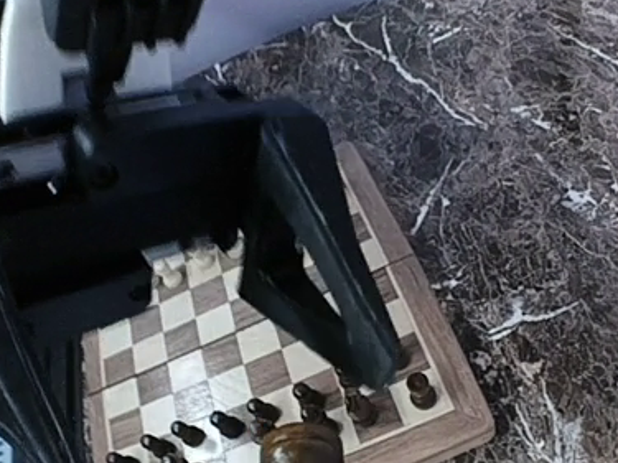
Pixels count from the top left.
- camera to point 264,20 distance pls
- 711 mm
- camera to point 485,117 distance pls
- 505 mm
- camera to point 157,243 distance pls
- 174 mm
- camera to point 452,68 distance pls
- 560 mm
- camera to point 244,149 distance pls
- 165 mm
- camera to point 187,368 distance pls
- 416 mm
